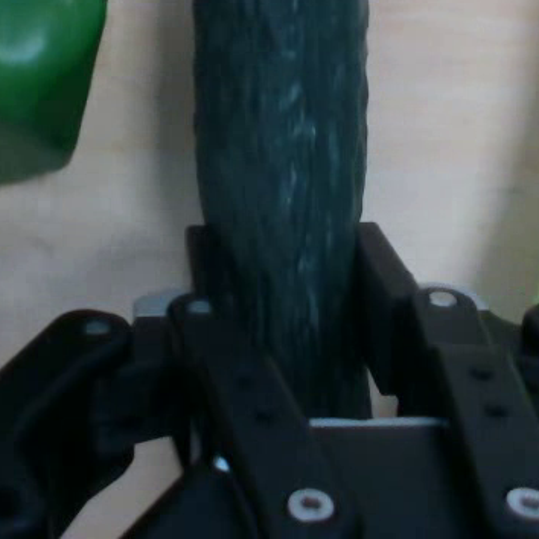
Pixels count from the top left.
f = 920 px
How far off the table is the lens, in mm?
The camera is at 230 millimeters.
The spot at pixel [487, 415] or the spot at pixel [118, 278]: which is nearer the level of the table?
It's the spot at pixel [118, 278].
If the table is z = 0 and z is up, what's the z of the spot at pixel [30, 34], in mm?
Its height is 75 millimeters.
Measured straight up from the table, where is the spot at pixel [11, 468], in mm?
Its height is 117 millimeters.
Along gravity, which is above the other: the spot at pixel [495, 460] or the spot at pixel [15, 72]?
It's the spot at pixel [495, 460].
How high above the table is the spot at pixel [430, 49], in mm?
It's 0 millimeters up.
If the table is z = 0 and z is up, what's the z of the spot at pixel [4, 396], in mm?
It's 102 millimeters up.
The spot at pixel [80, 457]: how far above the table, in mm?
Its height is 87 millimeters.
